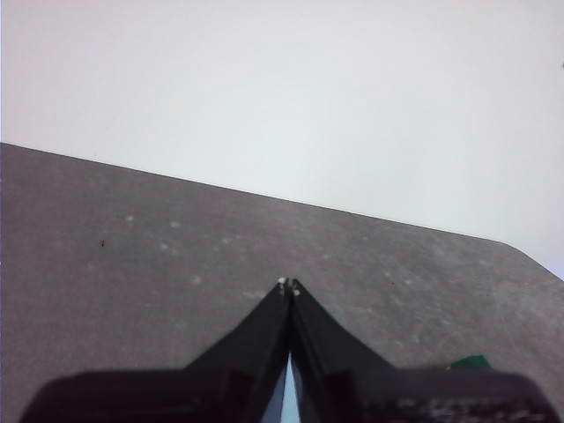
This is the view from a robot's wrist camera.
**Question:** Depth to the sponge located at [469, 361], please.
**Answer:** 19.4 in

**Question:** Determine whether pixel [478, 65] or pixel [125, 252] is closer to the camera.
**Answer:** pixel [125, 252]

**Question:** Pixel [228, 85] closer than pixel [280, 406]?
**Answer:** no

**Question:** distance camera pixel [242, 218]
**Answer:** 29.1 in

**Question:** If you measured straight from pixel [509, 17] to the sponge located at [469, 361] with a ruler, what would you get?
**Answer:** 27.3 in

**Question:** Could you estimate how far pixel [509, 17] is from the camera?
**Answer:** 31.8 in

